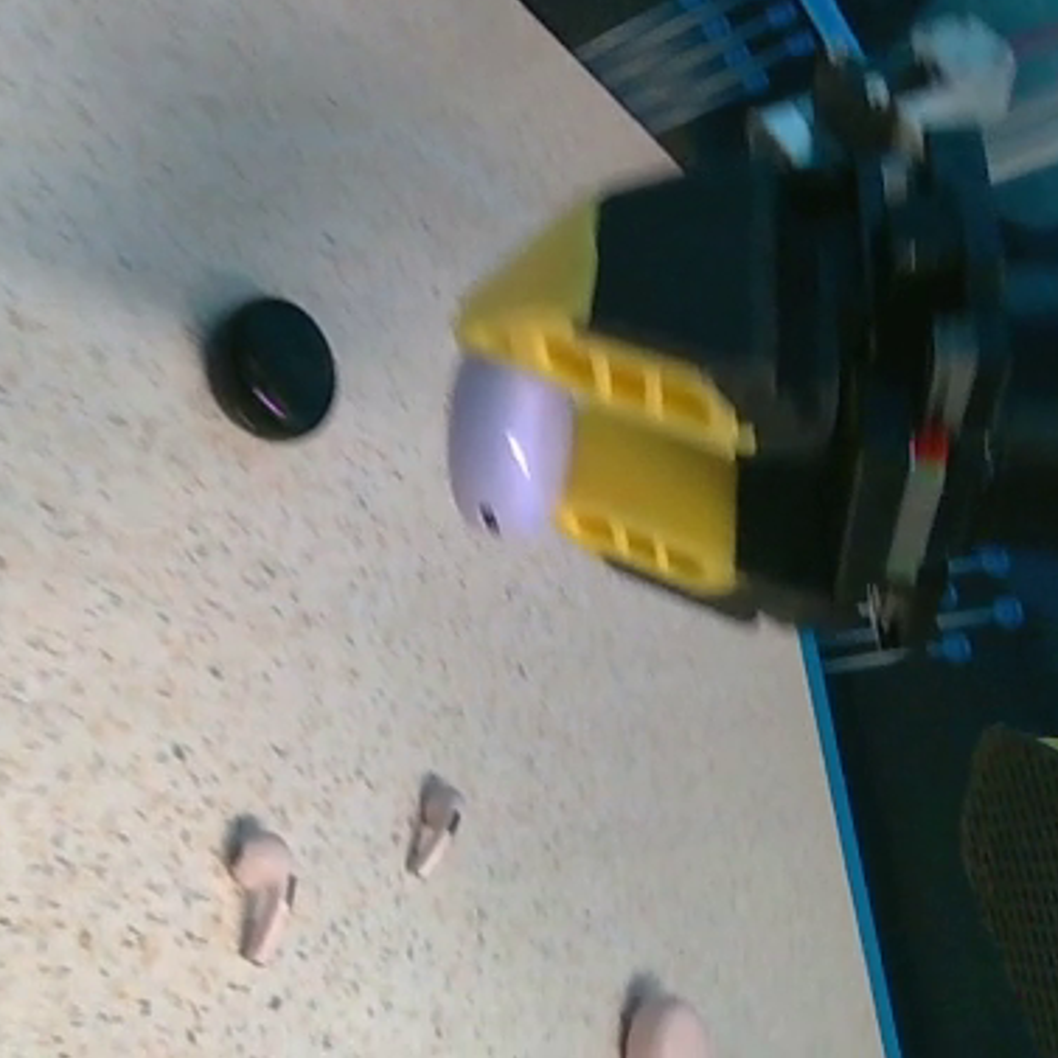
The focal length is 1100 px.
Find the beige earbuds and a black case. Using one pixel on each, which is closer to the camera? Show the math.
Beige earbuds: at (262, 885), depth ≈ 30.1 cm
Black case: at (270, 366), depth ≈ 34.7 cm
Depths: 30.1 < 34.7
Answer: beige earbuds
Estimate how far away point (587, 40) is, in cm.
72.1
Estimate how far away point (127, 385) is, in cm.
32.0
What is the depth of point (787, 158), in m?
0.222
